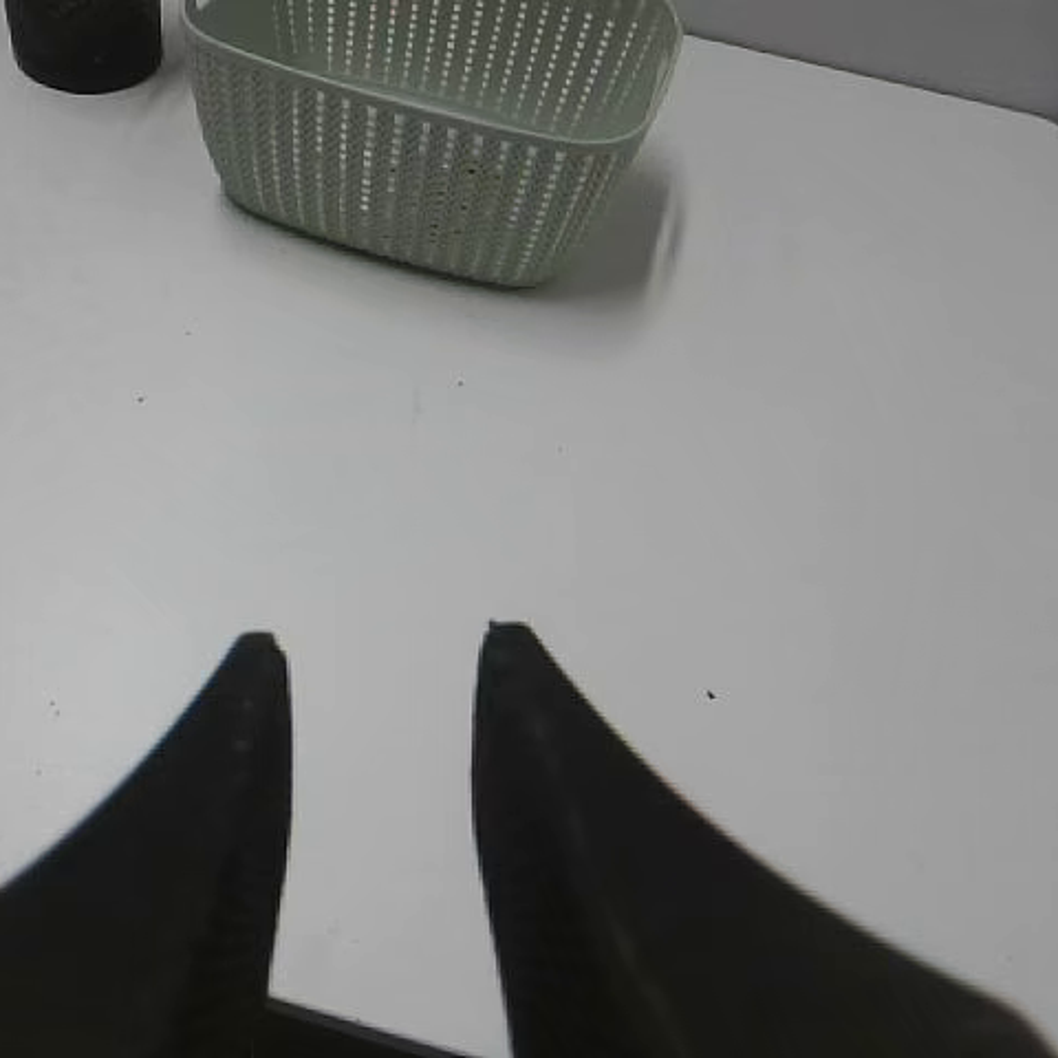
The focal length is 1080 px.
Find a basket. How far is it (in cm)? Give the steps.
Pixel: (426, 122)
Edge pixels: (206, 144), (642, 144)
Size in pixels = 642 - 206 = 436 px
Physical size ≈ 18.2 cm
Distance = focal length · physical size / size in pixels = 1080 · 18.2 / 436 = 45.1 cm
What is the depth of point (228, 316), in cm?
47.1
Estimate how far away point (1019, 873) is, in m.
0.353
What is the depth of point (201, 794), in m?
0.084
